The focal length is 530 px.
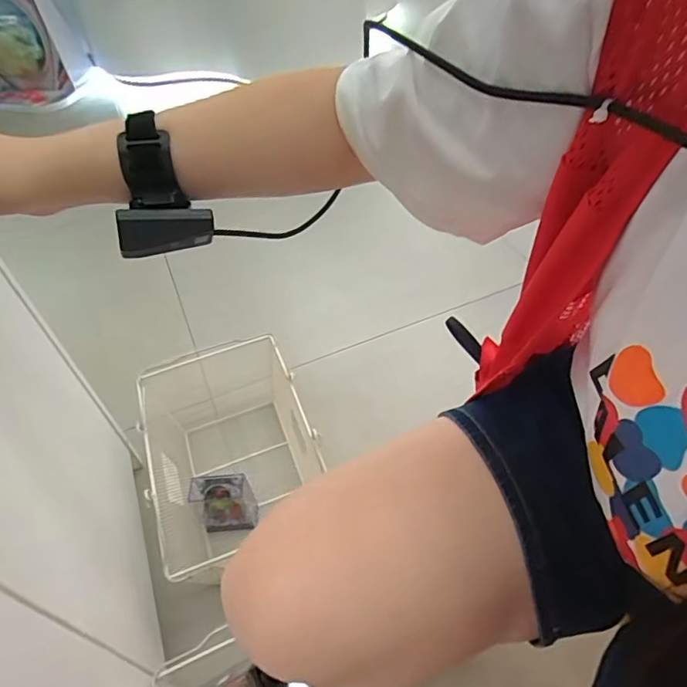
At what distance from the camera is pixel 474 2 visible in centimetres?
27.9

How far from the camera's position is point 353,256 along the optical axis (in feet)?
3.597

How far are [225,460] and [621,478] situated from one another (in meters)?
0.815

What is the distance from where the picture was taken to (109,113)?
2536 millimetres

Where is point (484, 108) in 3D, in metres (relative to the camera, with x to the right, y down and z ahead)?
(0.079, -0.132, 0.296)

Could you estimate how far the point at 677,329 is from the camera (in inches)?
9.49

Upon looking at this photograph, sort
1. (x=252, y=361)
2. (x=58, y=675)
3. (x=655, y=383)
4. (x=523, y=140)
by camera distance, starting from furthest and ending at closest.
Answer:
(x=252, y=361), (x=58, y=675), (x=523, y=140), (x=655, y=383)

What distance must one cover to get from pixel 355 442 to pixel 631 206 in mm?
800

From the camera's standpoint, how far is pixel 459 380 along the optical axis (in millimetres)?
1077

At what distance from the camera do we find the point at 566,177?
11.43 inches

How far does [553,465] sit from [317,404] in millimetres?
678

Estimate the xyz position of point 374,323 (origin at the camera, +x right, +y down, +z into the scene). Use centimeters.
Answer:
(7.0, -4.4, 118.4)

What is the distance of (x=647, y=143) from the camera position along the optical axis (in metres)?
0.246

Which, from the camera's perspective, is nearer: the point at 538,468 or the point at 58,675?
the point at 538,468

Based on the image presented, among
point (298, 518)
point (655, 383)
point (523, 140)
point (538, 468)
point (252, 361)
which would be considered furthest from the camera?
point (252, 361)

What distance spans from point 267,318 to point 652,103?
94.4 cm

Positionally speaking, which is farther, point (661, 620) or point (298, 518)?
point (661, 620)

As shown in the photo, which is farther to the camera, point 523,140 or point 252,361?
point 252,361

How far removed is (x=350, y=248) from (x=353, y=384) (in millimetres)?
279

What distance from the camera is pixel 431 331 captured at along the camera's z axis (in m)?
1.116

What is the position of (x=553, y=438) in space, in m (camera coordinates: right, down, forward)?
(0.154, 0.069, 0.386)

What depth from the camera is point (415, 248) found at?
112.2 cm

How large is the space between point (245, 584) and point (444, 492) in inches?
5.62
